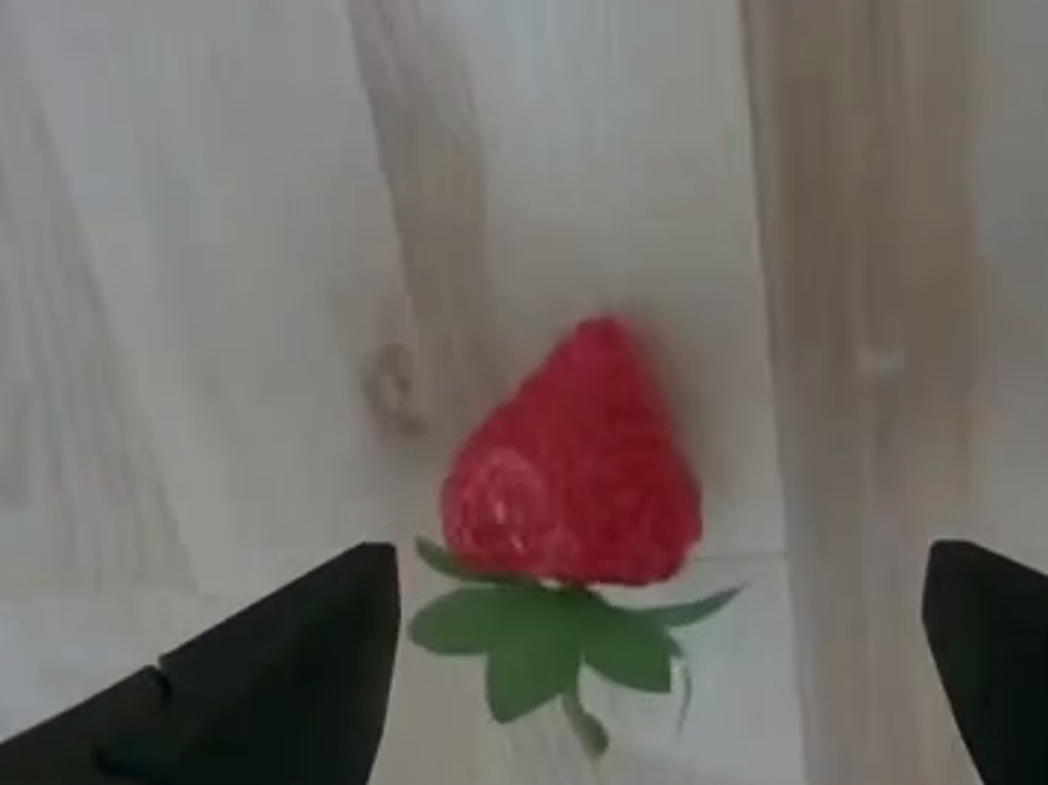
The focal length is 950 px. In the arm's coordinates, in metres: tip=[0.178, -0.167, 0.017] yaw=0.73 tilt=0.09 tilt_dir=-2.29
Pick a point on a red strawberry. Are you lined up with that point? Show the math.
Red strawberry: pixel (566, 493)
Going straight down, the gripper lands at: (672, 557)
Offset right in the image ≈ -0.013 m
Offset up in the image ≈ 0.010 m
Image right, in the arm's axes = (cos(yaw), sin(yaw)) = (cos(0.73), sin(0.73)) = (0.745, 0.667)
Image up, in the arm's axes = (-sin(yaw), cos(yaw)) = (-0.667, 0.745)
Move = offset right × image right + offset up × image up = -0.013 × (0.745, 0.667) + 0.010 × (-0.667, 0.745) = (-0.016, -0.001) m
Goal = tip + move = (0.178, -0.167) + (-0.016, -0.001) = (0.162, -0.168) m
Length of the move = √((-0.016)² + (-0.001)²) = 0.016 m
Lined up (within 0.02 m)? 0.016 < 0.02, so yes
